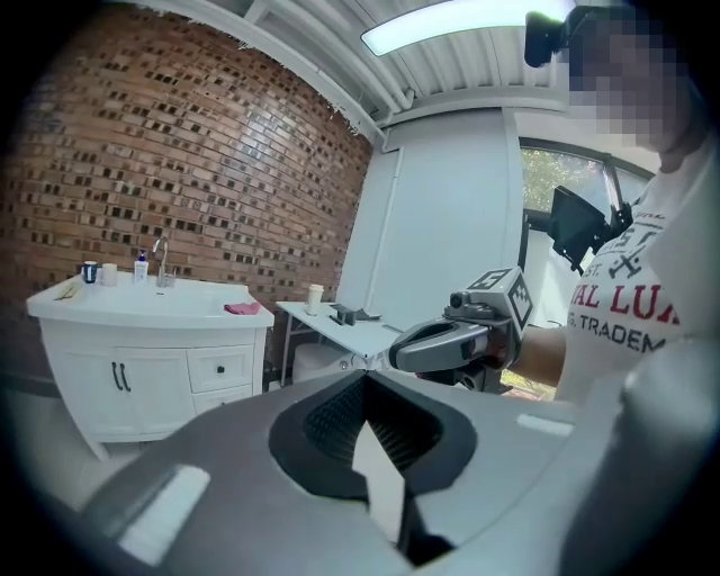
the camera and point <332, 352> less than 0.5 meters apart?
No

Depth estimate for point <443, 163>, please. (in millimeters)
I'd say 1373 millimeters.

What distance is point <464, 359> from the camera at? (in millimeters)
Its depth is about 146 millimeters.

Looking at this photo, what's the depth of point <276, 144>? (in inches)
Roughly 40.2 inches.

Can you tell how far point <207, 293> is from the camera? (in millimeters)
857 millimeters, roughly.

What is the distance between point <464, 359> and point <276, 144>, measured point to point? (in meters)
Around 1.667 meters.

